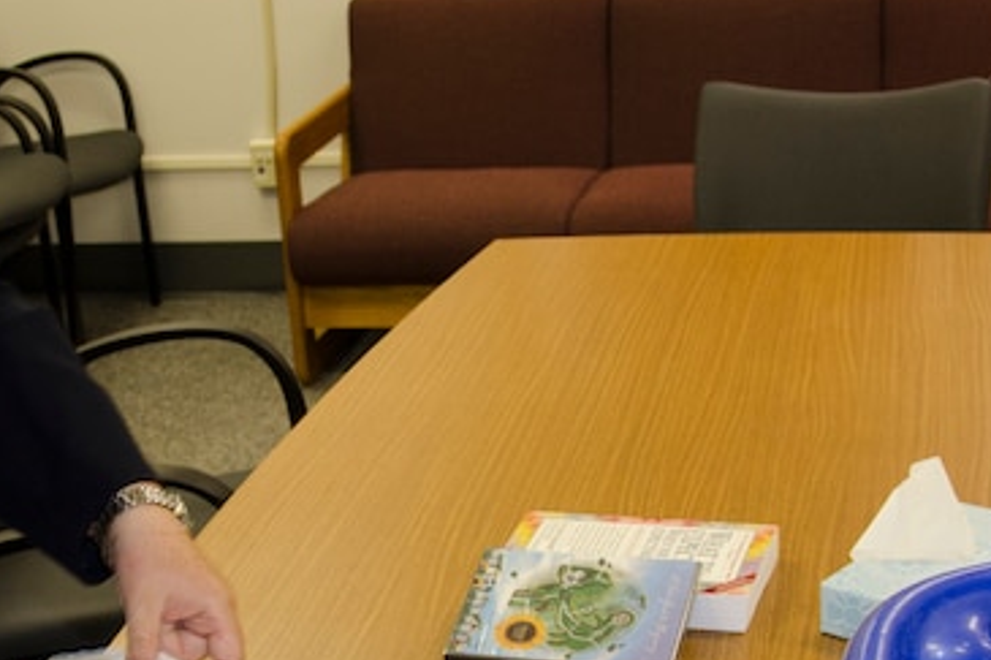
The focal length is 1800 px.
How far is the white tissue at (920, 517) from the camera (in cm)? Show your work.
Edge pixels: (850, 550), (975, 550)
Physical size ≈ 11.8 cm
Size in the image = 975 - 850 = 125 px
Distance = focal length · physical size / size in the image = 1800 · 11.8 / 125 = 169.9 cm
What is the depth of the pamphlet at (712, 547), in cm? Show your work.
Edge pixels: (507, 541), (778, 559)
Physical size ≈ 26.4 cm
Size in the image = √((778 - 507)² + (559 - 541)²) = 272 px
Distance = focal length · physical size / size in the image = 1800 · 26.4 / 272 = 174.7 cm
